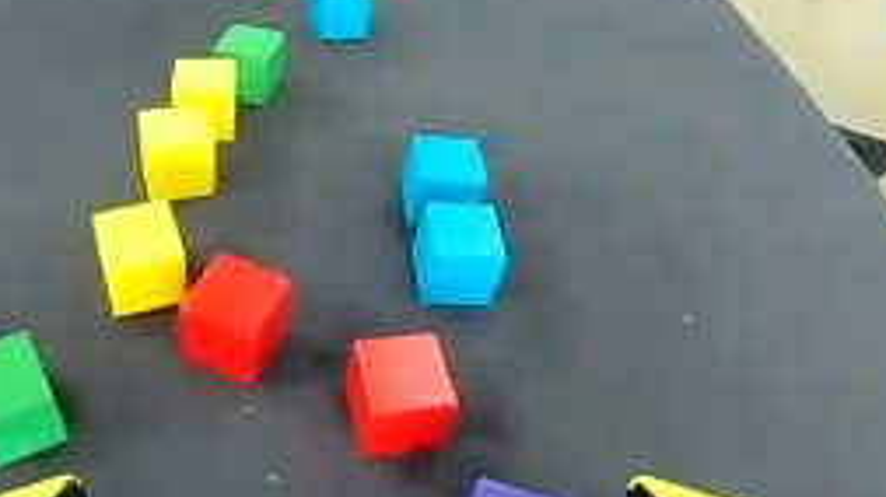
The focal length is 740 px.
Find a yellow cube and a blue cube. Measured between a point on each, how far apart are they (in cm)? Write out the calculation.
Yellow cube: at (138, 239), depth ≈ 26.4 cm
Blue cube: at (457, 236), depth ≈ 29.0 cm
Offset in the image plane ≈ 11.9 cm
Depth offset = 29.0 − 26.4 = 2.6 cm
Straight-line distance = √(offset in the image plane² + depth offset²) = √(11.9² + 2.6²) = 12.2 cm
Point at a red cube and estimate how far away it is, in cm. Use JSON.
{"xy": [404, 404], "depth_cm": 23.1}
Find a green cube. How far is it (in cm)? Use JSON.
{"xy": [5, 397], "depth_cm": 20.7}
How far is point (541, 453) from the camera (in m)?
0.258
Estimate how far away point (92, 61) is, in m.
0.395
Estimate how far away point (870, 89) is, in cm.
236.9
